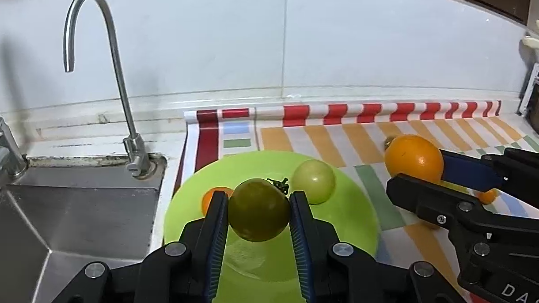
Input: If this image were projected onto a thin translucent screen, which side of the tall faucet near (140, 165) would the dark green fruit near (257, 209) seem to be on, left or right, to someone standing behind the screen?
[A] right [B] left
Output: B
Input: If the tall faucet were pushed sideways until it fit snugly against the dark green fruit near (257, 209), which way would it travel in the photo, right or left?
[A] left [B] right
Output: B
